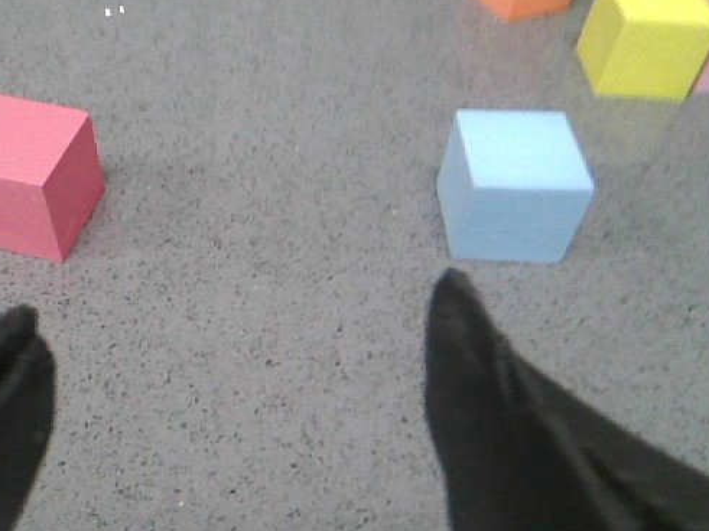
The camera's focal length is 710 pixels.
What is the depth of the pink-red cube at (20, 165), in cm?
38.6
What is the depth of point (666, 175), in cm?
43.9
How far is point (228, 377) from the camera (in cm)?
34.1
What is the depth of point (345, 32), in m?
0.553
